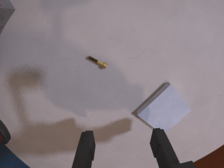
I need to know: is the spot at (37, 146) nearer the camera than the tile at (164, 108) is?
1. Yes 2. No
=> 2
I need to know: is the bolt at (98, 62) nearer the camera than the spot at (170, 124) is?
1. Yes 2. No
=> 1
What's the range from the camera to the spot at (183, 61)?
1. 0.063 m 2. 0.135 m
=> 2
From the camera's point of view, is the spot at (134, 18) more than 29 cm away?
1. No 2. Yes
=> 1
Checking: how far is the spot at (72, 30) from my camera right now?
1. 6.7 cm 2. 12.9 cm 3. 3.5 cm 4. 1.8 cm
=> 2
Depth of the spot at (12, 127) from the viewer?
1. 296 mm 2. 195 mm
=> 2
